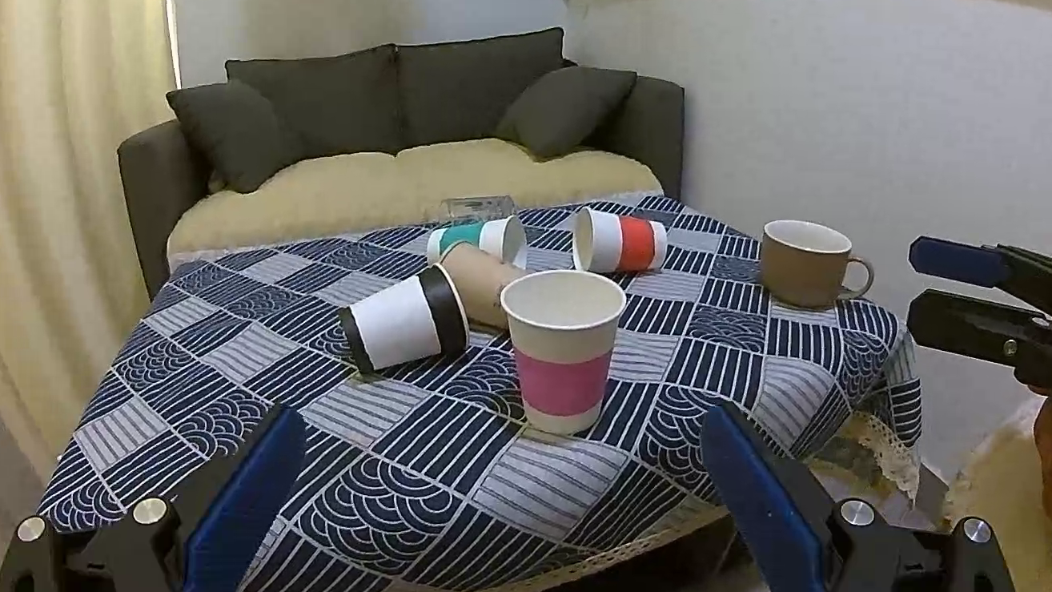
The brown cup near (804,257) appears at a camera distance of 0.416 metres.
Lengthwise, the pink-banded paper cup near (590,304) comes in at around 0.105 metres.
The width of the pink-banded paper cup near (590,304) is 0.060 metres.
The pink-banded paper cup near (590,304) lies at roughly 0.309 metres from the camera.
